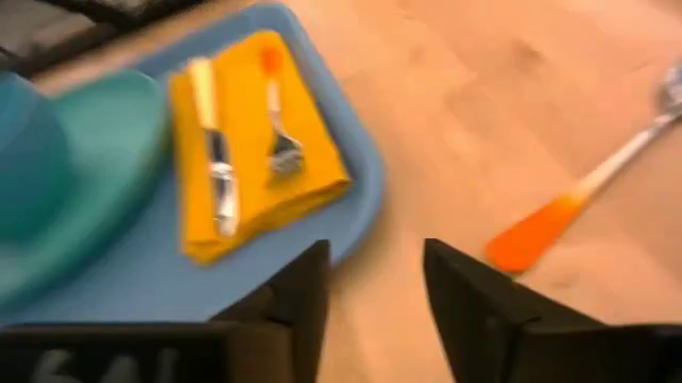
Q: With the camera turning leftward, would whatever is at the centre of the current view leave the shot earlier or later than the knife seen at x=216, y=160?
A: earlier
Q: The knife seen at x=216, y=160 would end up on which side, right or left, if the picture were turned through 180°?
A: right
